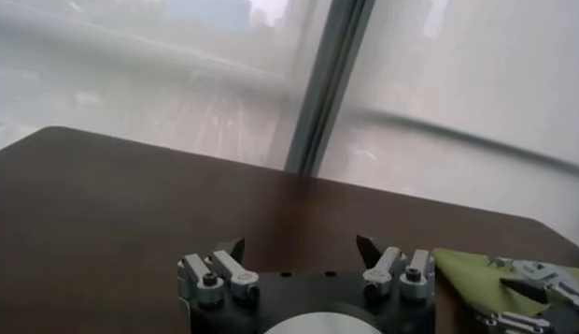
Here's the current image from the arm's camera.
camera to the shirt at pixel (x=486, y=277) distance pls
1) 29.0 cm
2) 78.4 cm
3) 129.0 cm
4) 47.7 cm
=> 4)
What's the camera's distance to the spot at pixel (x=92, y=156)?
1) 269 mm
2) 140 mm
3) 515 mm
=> 3)
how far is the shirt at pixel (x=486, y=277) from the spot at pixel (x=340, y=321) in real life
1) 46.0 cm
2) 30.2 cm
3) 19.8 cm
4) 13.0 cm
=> 1)
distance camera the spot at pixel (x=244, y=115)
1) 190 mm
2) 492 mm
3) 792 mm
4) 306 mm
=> 3)
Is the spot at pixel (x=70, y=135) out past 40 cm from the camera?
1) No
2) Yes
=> 2)
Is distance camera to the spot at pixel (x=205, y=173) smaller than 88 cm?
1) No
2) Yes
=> 2)
